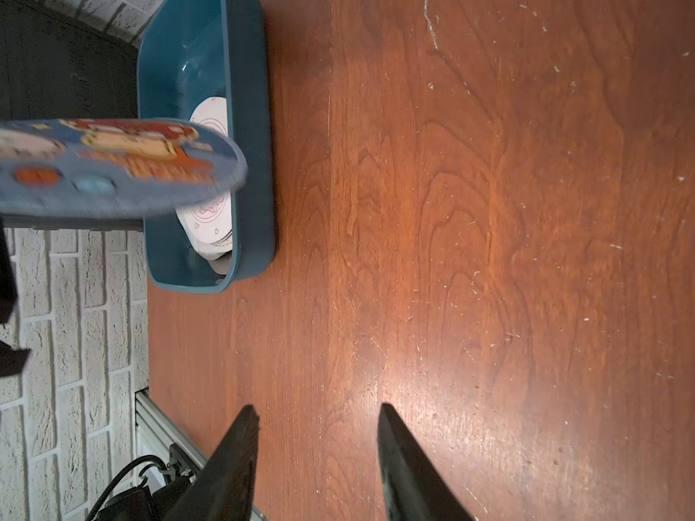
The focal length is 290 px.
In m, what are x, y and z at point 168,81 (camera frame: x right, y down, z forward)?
(-0.291, -0.271, 0.444)

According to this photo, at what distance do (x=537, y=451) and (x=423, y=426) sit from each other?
0.078 meters

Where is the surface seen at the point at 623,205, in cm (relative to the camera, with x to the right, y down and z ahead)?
(15.3, -2.9, 17.9)

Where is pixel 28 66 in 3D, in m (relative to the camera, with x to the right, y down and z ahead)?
(-0.469, -0.267, 0.381)

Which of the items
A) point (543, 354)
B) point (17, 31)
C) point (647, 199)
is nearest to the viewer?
point (647, 199)

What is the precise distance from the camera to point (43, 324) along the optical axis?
52.6 centimetres

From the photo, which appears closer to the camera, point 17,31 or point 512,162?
point 512,162

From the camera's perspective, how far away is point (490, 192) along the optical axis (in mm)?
215

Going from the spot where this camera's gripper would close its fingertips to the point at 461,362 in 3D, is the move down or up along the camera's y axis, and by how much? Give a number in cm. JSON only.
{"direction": "down", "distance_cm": 2.3}

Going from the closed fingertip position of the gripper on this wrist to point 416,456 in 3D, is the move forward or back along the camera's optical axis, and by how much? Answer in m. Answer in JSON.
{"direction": "back", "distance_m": 0.023}

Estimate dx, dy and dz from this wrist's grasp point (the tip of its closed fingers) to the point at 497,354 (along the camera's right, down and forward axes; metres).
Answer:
(0.114, 0.013, 0.124)

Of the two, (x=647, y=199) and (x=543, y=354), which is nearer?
(x=647, y=199)

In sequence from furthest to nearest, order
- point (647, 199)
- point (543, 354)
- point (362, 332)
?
point (362, 332) → point (543, 354) → point (647, 199)

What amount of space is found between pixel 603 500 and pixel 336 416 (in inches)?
7.98

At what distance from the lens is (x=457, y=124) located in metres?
0.224

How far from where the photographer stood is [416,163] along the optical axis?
0.243 m

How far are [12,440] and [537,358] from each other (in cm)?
87.1

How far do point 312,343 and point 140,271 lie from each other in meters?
0.574

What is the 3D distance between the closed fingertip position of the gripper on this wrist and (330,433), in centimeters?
25.4

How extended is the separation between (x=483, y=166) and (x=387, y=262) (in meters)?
0.101

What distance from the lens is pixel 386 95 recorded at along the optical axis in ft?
0.832

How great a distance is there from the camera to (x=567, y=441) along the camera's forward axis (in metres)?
0.201

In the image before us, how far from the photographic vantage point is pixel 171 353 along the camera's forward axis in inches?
21.54

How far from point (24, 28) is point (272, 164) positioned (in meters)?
0.461

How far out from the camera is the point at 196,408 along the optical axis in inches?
19.61

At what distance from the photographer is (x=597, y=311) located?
188 millimetres

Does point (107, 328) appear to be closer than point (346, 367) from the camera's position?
No
